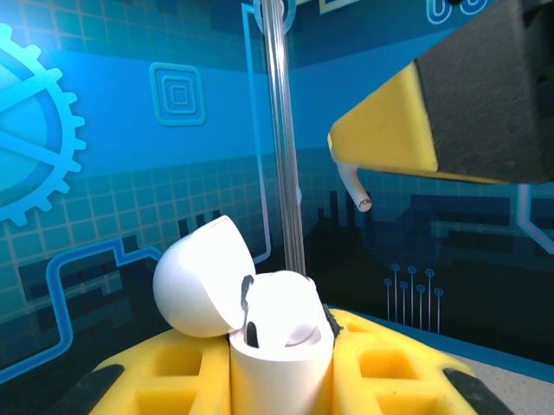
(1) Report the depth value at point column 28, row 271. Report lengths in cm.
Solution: About 47.7 cm from the camera.
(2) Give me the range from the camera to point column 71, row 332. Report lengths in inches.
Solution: That's 20.5 in.
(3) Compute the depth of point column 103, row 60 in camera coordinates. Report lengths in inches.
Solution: Roughly 21.4 in from the viewpoint.
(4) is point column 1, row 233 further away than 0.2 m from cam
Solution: Yes
